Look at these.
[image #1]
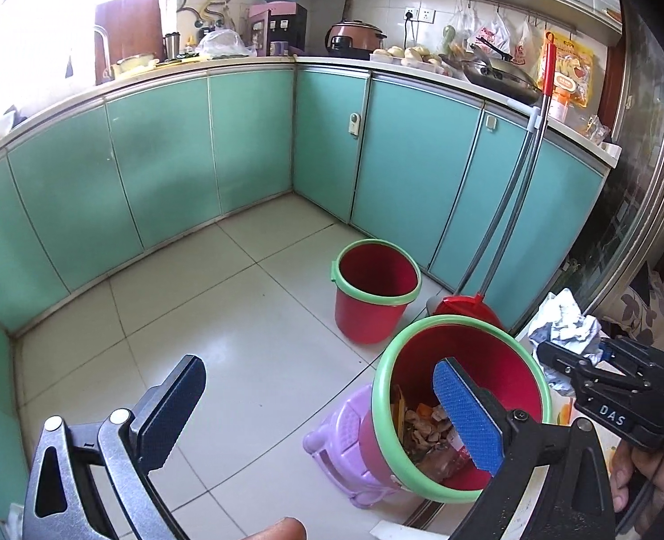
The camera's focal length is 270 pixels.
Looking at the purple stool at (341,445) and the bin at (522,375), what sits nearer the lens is the bin.
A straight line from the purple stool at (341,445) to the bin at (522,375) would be 0.334 m long.
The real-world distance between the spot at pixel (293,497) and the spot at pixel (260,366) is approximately 0.398 m.
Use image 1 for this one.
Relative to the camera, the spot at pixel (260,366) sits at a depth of 0.762 m.
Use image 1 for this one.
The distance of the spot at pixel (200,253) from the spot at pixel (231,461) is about 0.843 m.
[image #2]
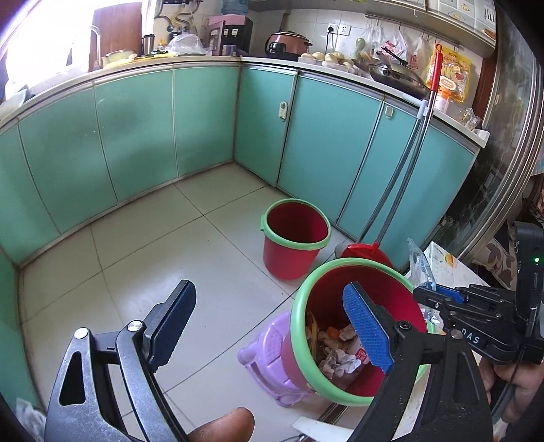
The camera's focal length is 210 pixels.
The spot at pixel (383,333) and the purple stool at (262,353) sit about 0.451 m from each other.
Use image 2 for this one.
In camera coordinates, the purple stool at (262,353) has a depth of 0.431 m.
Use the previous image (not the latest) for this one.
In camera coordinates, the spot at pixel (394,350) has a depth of 0.292 m.
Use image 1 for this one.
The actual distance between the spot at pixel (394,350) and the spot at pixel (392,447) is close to 0.110 m.
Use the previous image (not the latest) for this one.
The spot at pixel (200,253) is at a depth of 1.082 m.
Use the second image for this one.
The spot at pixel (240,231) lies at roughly 1.013 m from the camera.
